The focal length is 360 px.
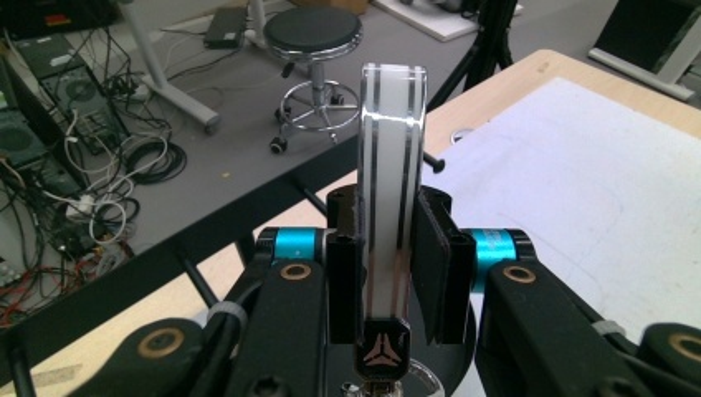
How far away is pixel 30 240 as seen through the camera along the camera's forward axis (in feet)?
3.763

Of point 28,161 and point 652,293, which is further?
point 28,161

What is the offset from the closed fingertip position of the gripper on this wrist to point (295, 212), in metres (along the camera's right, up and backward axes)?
(-0.077, -0.009, -0.323)

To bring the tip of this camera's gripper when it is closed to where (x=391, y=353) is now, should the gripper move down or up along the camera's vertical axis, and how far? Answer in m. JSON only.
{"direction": "down", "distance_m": 0.037}

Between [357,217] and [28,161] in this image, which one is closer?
[357,217]

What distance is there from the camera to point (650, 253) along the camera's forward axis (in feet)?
1.243

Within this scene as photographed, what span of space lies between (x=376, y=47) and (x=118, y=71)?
4.375 ft

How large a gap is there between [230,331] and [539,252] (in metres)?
0.389

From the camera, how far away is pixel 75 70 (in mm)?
1214

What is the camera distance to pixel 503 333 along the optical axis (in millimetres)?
64

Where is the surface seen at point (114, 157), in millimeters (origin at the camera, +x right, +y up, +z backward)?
(-902, 156, -1362)

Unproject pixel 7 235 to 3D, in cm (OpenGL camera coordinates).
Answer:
(-105.5, -11.4, -109.5)

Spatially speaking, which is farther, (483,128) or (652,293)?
(483,128)

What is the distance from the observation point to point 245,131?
1.517m

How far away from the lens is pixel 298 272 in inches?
2.88

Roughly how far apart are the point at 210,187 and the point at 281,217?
0.977 meters

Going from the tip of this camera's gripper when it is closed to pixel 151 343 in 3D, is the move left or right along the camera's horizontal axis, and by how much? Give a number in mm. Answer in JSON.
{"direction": "left", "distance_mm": 40}

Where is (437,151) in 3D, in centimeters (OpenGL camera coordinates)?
(12.2, 6.7, -50.8)

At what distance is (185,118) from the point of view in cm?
157.6

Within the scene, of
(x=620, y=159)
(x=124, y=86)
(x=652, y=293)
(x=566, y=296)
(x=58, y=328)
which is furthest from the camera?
(x=124, y=86)

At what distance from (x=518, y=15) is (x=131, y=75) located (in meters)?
2.329

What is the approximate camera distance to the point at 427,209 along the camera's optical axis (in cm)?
9.0

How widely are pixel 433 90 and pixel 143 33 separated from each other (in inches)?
50.66

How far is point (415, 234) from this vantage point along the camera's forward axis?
3.69 inches

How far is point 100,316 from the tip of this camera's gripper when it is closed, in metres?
0.133

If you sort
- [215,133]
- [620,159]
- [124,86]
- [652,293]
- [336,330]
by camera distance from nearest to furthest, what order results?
[336,330] < [652,293] < [620,159] < [215,133] < [124,86]

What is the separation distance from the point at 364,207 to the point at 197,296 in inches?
12.55
